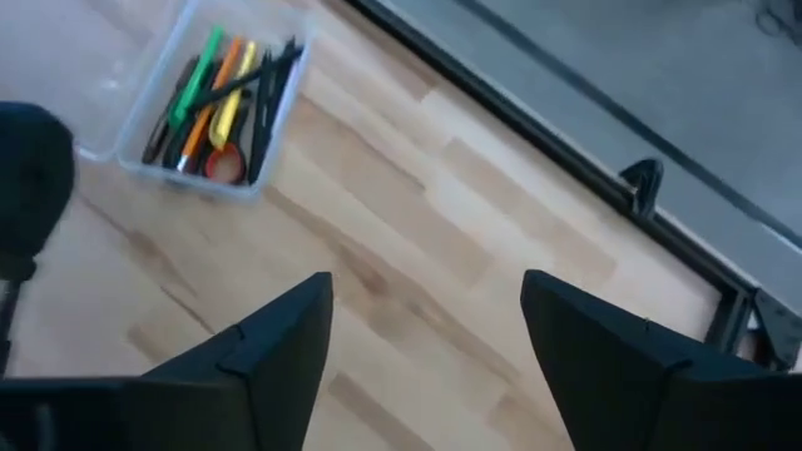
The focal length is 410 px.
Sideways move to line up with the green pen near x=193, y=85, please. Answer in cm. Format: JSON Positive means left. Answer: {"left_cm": 20.9}
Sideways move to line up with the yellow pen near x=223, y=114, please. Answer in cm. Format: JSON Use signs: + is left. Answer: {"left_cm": 17.7}
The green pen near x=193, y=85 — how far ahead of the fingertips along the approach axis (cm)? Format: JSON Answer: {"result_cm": 31.6}
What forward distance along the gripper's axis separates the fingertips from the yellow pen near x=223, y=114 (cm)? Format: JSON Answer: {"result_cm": 30.0}
